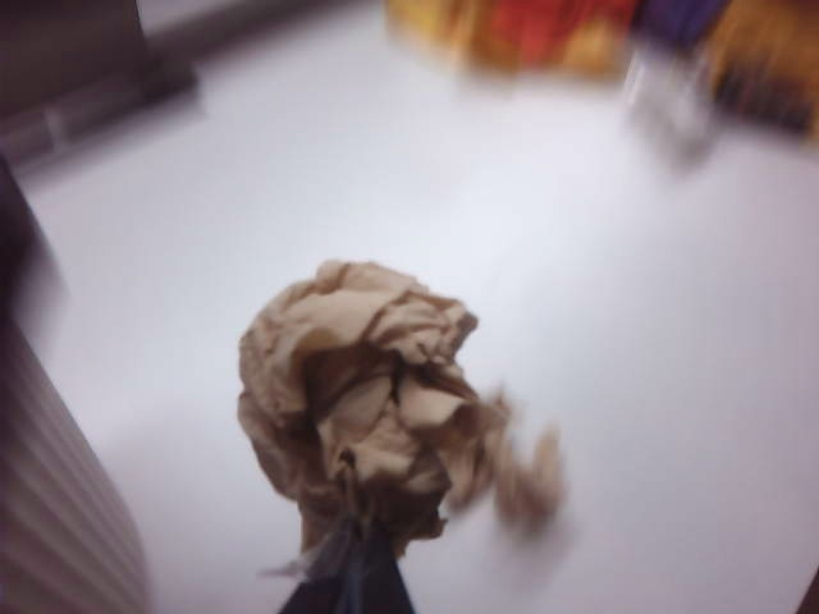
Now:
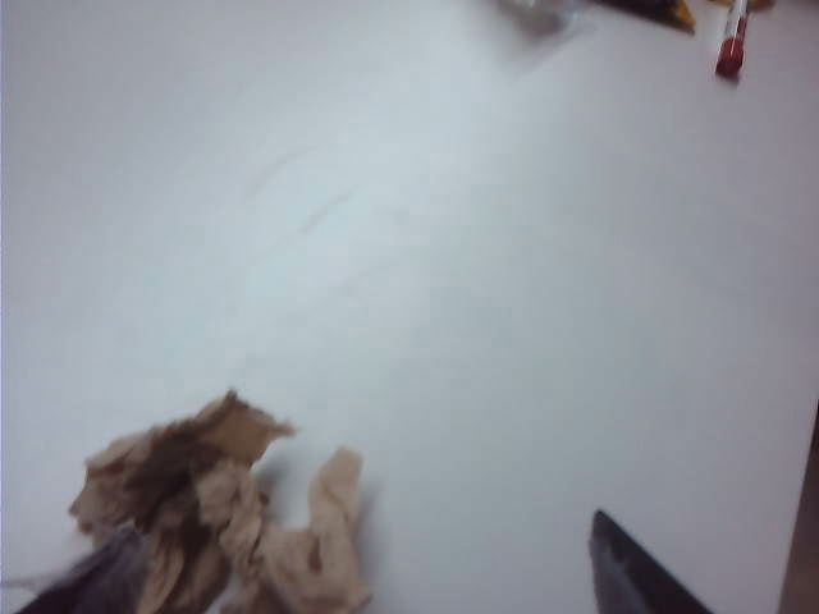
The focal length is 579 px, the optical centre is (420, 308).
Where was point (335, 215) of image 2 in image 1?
[541, 291]
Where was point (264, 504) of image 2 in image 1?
[508, 449]
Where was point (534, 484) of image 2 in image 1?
[663, 464]
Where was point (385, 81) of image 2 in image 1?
[574, 199]
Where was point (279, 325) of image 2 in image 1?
[510, 356]
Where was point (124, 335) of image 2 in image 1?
hidden
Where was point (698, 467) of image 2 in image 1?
[781, 471]
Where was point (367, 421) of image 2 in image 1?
[561, 415]
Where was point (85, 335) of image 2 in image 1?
hidden
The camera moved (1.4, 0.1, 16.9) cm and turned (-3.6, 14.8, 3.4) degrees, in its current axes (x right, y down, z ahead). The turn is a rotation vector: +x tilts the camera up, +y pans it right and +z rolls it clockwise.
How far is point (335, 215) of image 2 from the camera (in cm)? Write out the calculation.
In image 1: (541, 291)
Lens distortion: small
Corrected for the turn = (541, 291) rotated by (3.6, -14.8, -3.4) degrees = (388, 252)
Disparity in x = 388 - 335 = 53 px
Pixels from centre = 388 - 420 = -32 px
Depth = (focal length * move right - pixels from centre * move ahead) / disparity = (579 * 1.4 - (-32) * 16.9) / 53 = (810.6 - (-540.8)) / 53 = 1351.4 / 53 = 25.5 cm
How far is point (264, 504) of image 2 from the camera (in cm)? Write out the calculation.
In image 1: (508, 449)
Lens distortion: small
Corrected for the turn = (508, 449) rotated by (3.6, -14.8, -3.4) degrees = (364, 409)
Disparity in x = 364 - 264 = 100 px
Pixels from centre = 364 - 420 = -56 px
Depth = (focal length * move right - pixels from centre * move ahead) / disparity = (579 * 1.4 - (-56) * 16.9) / 100 = (810.6 - (-946.4)) / 100 = 1757 / 100 = 17.6 cm
